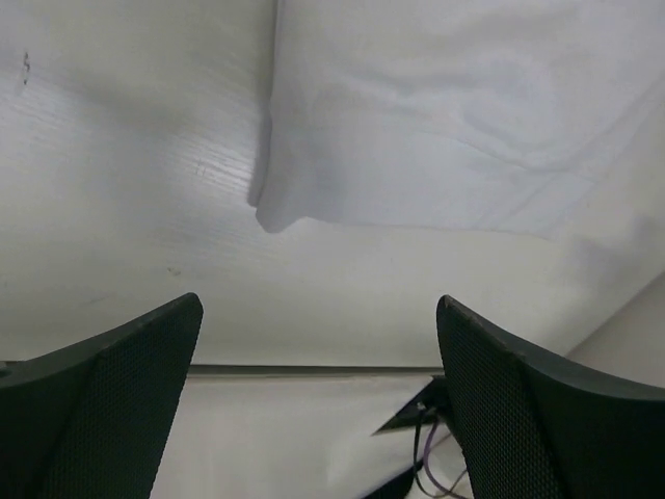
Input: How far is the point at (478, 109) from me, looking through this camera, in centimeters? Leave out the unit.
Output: 25.0
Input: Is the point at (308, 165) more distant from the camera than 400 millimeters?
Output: Nope
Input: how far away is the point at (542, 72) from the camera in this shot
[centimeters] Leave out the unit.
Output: 25.2
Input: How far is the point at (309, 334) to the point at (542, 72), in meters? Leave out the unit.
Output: 0.248
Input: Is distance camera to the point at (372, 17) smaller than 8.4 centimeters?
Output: Nope
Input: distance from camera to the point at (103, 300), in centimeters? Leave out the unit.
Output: 22.8
